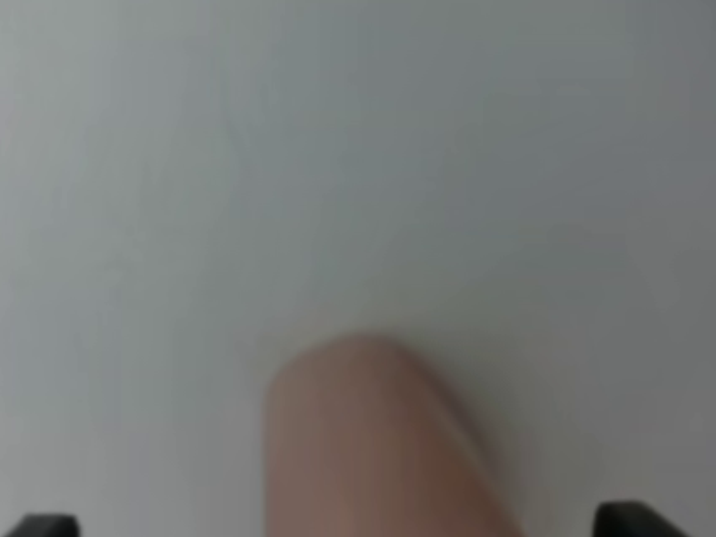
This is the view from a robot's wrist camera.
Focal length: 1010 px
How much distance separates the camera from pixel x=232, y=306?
About 16.3 centimetres.
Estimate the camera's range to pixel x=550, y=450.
About 18.0 centimetres.
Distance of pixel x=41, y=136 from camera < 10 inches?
Yes.
